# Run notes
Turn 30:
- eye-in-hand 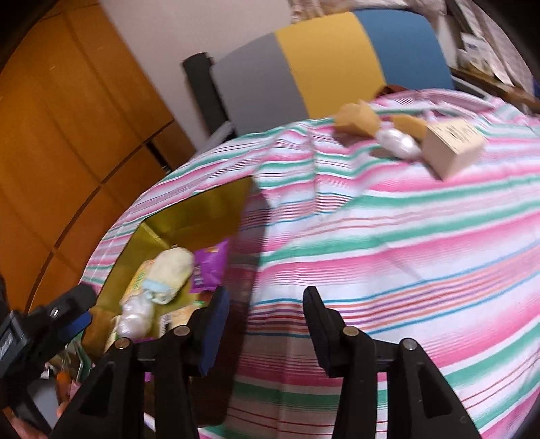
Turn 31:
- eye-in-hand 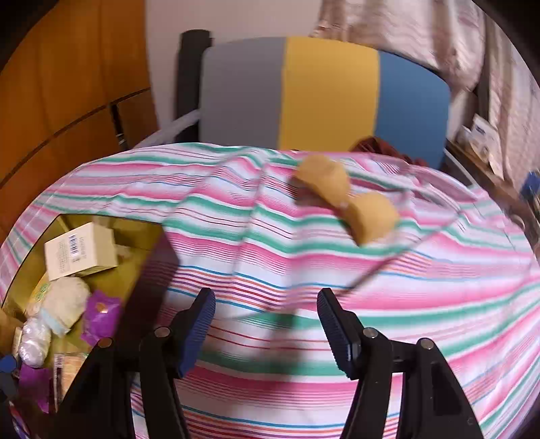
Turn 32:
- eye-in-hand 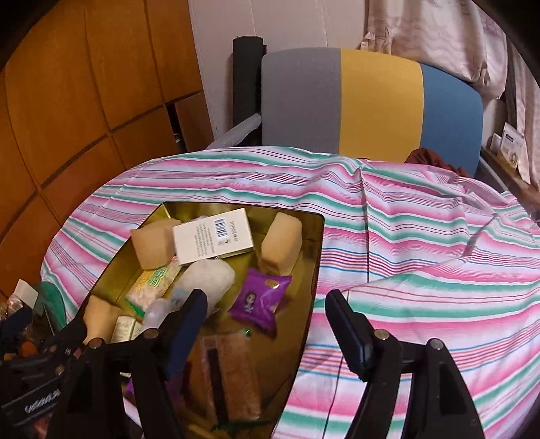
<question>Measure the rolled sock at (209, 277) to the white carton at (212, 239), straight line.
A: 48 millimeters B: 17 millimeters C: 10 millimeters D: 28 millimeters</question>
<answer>A: 48 millimeters</answer>
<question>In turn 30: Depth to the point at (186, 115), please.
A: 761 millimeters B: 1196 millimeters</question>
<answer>B: 1196 millimeters</answer>
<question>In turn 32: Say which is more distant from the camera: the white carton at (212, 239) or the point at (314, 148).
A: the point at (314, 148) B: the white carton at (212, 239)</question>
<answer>A: the point at (314, 148)</answer>
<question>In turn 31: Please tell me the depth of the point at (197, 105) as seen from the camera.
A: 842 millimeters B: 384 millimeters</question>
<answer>A: 842 millimeters</answer>
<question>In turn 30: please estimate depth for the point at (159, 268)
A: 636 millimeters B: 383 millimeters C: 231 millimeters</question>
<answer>C: 231 millimeters</answer>
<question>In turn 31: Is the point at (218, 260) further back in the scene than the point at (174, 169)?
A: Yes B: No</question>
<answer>B: No</answer>
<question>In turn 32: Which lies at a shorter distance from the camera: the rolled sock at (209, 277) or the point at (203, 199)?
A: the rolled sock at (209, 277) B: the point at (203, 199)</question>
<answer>A: the rolled sock at (209, 277)</answer>
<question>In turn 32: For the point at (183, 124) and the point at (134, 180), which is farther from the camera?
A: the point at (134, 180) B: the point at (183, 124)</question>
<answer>B: the point at (183, 124)</answer>
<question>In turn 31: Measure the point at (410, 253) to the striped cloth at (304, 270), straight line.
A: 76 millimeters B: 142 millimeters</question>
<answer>B: 142 millimeters</answer>
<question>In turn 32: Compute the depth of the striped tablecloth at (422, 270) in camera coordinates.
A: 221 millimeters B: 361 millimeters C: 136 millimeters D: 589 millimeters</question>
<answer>A: 221 millimeters</answer>
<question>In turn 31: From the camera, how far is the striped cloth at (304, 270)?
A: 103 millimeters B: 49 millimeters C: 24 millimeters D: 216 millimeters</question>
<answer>D: 216 millimeters</answer>
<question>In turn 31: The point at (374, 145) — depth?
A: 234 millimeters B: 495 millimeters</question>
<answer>B: 495 millimeters</answer>
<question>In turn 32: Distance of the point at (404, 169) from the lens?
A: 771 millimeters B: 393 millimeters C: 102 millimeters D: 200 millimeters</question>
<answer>B: 393 millimeters</answer>
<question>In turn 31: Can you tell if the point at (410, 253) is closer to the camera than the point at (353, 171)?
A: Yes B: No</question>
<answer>A: Yes</answer>
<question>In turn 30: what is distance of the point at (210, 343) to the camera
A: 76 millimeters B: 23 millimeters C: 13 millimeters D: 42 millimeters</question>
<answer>A: 76 millimeters</answer>
